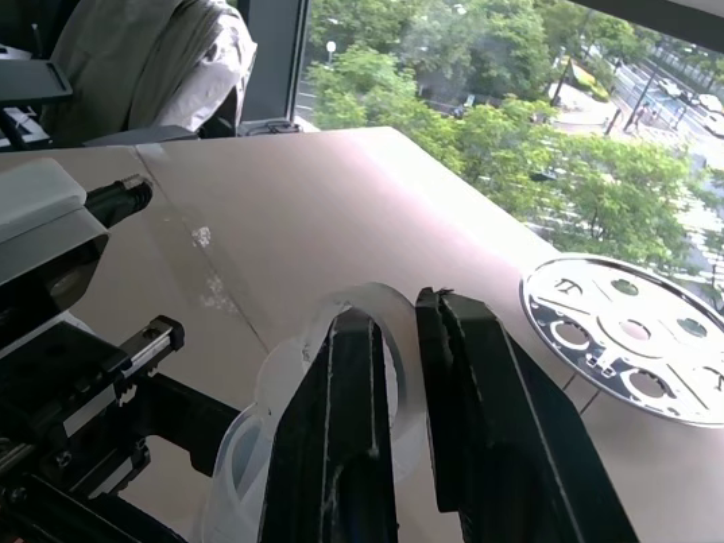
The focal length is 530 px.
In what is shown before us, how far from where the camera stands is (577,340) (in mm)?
481

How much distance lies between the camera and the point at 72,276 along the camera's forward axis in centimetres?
14.2

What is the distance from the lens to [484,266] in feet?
1.982

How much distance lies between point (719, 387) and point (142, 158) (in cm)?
65.2

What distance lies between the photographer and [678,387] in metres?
0.457

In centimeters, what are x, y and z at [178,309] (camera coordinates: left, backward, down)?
(15.6, -44.5, 3.2)

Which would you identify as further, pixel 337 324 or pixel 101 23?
pixel 101 23

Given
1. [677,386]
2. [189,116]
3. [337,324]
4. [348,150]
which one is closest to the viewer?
[337,324]

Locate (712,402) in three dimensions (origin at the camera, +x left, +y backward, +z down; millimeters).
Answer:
(-296, -446, 111)

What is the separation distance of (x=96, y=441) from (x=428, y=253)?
473 millimetres

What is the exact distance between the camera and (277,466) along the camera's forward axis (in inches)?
2.52

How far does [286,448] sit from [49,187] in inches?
4.05

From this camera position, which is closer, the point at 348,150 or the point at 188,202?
the point at 188,202

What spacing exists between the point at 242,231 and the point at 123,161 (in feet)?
0.642

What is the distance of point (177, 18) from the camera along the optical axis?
990mm

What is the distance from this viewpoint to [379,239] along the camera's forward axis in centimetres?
60.5

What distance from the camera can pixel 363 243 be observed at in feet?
1.940

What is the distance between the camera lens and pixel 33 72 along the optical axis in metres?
1.004

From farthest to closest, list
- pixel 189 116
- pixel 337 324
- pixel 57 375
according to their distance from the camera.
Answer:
pixel 189 116, pixel 57 375, pixel 337 324

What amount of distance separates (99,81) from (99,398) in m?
1.050

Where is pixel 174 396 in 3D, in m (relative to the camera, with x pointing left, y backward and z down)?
(0.067, -0.184, 0.045)

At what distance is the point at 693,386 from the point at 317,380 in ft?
1.622

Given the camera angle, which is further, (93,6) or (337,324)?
(93,6)
